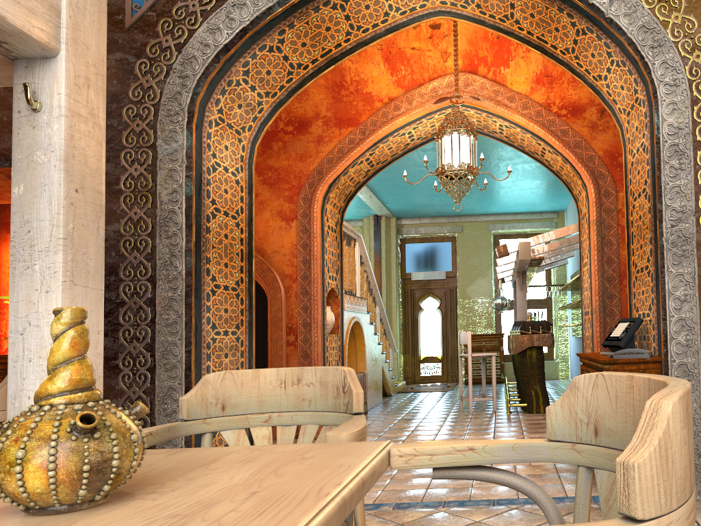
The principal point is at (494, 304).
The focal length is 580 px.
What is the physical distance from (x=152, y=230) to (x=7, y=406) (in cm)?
250

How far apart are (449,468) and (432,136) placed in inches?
312

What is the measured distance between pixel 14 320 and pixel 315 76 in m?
4.03

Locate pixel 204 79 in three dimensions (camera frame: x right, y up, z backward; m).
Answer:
(-2.27, 1.76, -4.55)

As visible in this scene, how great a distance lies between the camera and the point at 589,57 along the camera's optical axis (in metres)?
5.16

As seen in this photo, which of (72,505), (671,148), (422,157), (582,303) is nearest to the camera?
(72,505)

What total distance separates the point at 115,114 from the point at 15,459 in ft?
15.2

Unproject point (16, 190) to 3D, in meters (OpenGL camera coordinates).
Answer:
(-1.93, 0.46, -2.36)

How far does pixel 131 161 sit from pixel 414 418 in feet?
18.6

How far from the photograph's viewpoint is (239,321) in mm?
5280

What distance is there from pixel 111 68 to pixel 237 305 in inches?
82.7

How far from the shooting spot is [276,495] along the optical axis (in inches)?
39.6

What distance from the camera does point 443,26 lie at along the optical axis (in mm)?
7239

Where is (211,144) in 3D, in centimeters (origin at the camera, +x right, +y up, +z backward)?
(-234, 133, -484)

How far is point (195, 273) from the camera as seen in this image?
4.53m

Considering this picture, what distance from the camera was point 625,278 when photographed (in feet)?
25.0

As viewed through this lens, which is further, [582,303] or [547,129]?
[582,303]

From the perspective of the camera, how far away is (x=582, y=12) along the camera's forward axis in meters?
4.63

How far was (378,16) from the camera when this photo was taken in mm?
5340

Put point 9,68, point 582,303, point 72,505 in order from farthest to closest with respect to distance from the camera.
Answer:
point 582,303
point 9,68
point 72,505

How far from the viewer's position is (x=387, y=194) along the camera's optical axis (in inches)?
507

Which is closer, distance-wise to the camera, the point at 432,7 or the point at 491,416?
the point at 432,7
